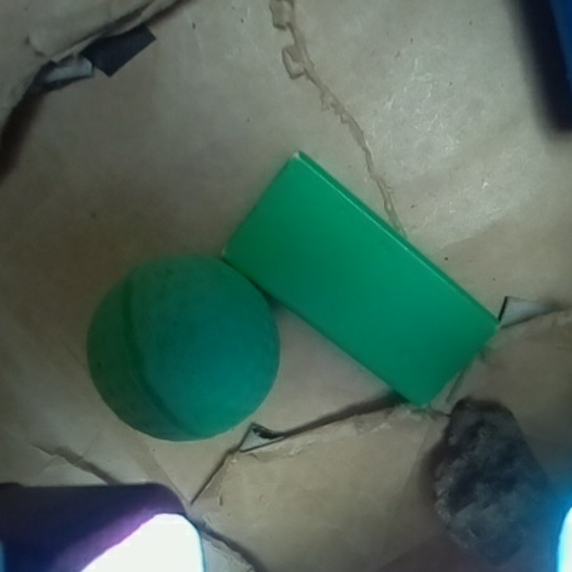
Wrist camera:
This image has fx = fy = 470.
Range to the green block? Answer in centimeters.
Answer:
about 10.7 cm
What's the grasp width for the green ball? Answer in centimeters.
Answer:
about 3.8 cm
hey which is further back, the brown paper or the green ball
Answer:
the brown paper
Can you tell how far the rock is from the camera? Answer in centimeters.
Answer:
about 12.1 cm
